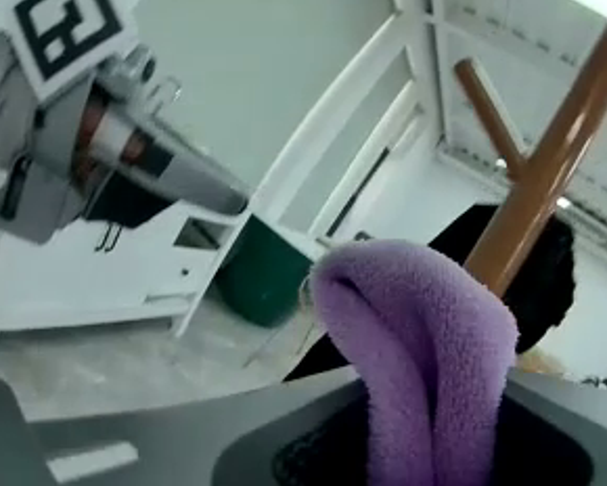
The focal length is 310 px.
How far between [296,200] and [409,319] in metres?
2.758

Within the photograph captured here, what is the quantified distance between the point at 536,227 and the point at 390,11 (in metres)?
2.679

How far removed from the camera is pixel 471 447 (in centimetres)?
6.2

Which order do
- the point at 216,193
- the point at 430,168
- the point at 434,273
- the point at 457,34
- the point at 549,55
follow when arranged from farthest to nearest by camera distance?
the point at 430,168
the point at 457,34
the point at 549,55
the point at 216,193
the point at 434,273

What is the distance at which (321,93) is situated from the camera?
223.5 centimetres

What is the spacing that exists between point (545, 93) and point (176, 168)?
310.5 cm

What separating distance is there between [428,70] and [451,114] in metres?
0.896

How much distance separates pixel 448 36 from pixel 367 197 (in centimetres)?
199.6

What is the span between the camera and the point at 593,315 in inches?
116.76

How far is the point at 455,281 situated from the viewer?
7.7 centimetres

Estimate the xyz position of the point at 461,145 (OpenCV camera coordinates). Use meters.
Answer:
(2.119, -1.372, 3.872)

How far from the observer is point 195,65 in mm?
1516

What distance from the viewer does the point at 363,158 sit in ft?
10.271

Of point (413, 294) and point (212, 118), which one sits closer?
point (413, 294)

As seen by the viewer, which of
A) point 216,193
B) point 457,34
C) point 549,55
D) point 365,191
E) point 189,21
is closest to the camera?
point 216,193

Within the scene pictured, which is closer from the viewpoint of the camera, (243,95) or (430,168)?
(243,95)

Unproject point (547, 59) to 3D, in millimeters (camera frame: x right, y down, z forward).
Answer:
(1706, -1405, 1627)

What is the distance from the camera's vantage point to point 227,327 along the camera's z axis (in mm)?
1954

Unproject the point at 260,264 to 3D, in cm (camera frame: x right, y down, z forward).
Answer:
(-25.6, 13.0, 200.7)

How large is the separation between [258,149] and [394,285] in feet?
7.293

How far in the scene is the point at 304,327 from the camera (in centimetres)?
241.1

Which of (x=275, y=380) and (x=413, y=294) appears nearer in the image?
(x=413, y=294)

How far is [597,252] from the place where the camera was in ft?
9.620
